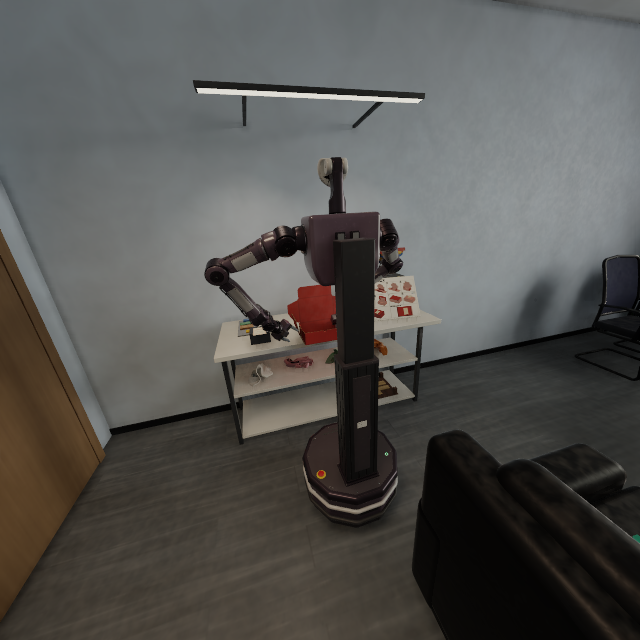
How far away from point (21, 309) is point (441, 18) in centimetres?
310.7

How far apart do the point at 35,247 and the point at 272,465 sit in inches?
77.73

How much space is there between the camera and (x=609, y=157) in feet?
8.008

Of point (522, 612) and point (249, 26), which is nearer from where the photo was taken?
point (522, 612)

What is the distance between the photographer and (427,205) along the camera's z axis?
6.957 ft

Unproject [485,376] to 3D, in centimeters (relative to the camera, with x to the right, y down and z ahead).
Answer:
(157.7, 53.8, 246.6)

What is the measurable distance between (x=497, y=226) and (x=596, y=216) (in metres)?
1.241

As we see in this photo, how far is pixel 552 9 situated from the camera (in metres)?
1.881

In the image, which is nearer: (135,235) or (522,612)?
(522,612)

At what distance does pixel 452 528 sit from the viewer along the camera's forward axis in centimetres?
77.2

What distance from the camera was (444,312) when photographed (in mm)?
2523

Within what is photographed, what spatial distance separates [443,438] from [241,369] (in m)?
1.590

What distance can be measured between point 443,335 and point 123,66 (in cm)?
302.7

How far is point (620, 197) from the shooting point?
8.651ft

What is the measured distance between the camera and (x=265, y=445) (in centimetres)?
185.3

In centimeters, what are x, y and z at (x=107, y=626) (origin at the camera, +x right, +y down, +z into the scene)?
(-85.4, 123.2, 104.1)

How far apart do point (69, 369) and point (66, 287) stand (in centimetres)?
53.8

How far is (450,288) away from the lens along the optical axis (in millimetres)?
2449

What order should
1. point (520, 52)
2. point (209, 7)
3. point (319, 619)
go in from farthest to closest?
1. point (520, 52)
2. point (209, 7)
3. point (319, 619)

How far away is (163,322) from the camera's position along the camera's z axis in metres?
1.880

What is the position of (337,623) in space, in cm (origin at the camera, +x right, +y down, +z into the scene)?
(6.8, 118.3, 100.9)

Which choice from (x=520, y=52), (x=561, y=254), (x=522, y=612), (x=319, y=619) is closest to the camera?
(x=522, y=612)

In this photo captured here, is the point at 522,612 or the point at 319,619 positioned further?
the point at 319,619
